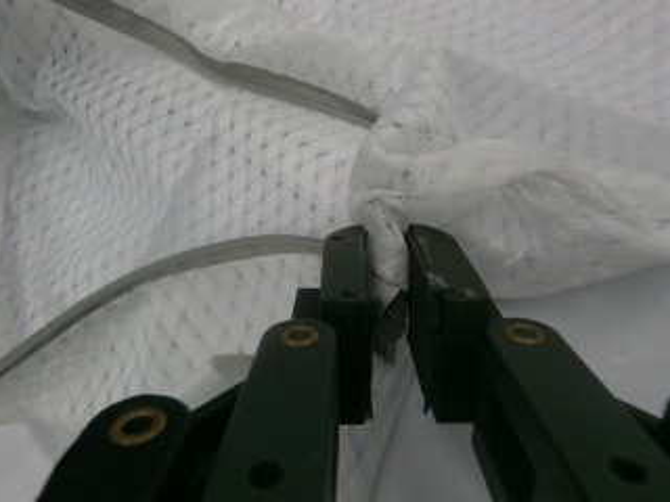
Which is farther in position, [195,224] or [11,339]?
[11,339]

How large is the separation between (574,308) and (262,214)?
0.087m

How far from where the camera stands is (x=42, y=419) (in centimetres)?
13.7

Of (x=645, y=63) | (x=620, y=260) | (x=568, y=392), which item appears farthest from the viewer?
(x=645, y=63)

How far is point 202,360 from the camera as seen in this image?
127mm

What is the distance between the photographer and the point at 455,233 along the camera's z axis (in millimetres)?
105

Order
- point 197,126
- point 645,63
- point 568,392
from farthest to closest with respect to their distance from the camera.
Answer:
1. point 197,126
2. point 645,63
3. point 568,392

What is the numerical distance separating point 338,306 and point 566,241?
2.11 inches

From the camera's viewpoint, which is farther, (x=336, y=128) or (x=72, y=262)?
(x=72, y=262)

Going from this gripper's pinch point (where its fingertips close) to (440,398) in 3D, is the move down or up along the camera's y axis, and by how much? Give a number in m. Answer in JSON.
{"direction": "down", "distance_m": 0.019}

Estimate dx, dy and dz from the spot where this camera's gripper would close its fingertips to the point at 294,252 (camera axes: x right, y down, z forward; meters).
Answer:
(-0.026, -0.006, 0.017)

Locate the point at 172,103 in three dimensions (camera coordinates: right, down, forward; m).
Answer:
(-0.057, -0.052, 0.163)

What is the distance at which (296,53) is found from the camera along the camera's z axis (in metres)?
0.149

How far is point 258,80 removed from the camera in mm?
158

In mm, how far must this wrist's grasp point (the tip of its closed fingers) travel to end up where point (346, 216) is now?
24

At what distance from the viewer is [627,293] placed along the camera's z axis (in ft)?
0.333

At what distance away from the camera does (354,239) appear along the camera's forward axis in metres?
0.101

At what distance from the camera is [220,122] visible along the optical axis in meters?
0.152

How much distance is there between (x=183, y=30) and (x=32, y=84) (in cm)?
6.9

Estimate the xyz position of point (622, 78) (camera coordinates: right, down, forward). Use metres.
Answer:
(0.079, -0.047, 0.119)

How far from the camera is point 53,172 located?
0.604 ft

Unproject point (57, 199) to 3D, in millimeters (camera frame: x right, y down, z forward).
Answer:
(-106, -20, 180)

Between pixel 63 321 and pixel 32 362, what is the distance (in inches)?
0.67

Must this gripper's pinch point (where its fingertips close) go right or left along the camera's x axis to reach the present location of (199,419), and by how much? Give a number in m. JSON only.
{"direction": "left", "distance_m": 0.032}

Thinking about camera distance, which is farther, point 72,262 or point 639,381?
point 72,262

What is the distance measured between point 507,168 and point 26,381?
15.3 centimetres
